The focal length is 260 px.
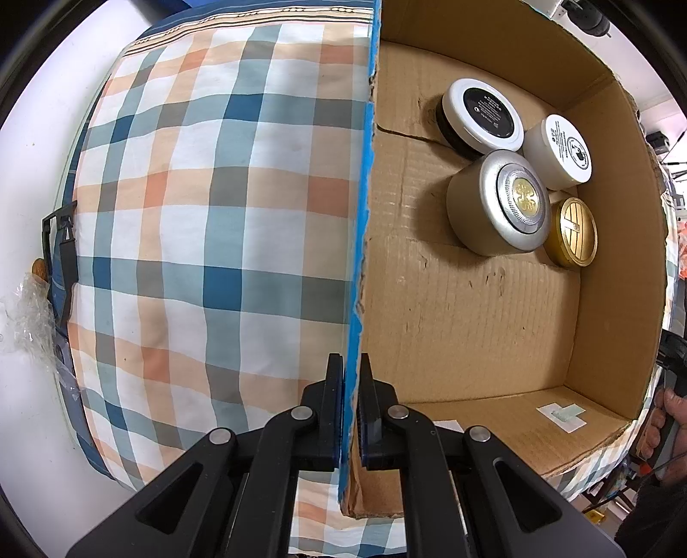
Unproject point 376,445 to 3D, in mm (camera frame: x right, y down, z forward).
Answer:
(9, 44, 67)

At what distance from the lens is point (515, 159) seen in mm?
130

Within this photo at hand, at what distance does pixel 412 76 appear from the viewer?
170 millimetres

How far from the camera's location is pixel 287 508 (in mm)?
45

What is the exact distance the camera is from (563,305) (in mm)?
193

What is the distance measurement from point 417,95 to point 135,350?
13.07 inches

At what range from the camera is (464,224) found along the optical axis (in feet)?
0.53

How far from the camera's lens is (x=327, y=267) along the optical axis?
181mm

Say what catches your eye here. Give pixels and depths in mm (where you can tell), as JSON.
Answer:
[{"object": "checked cloth", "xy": [193, 215], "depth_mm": 171}, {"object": "cardboard box", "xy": [472, 301], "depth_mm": 186}, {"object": "white jar", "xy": [560, 150]}, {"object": "gold compact", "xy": [571, 234]}, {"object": "silver jar", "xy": [503, 202], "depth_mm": 130}, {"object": "black-and-white jar", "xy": [483, 116], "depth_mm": 148}]

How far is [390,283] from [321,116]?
14.0 centimetres

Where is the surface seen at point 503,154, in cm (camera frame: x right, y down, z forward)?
(10.2, -8.8, 13.0)

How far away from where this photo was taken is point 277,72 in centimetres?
16.6

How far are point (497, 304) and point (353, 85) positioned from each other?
21.8 cm

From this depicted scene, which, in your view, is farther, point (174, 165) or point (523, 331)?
point (523, 331)

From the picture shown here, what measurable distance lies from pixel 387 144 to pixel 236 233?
129 mm

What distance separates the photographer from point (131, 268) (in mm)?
173
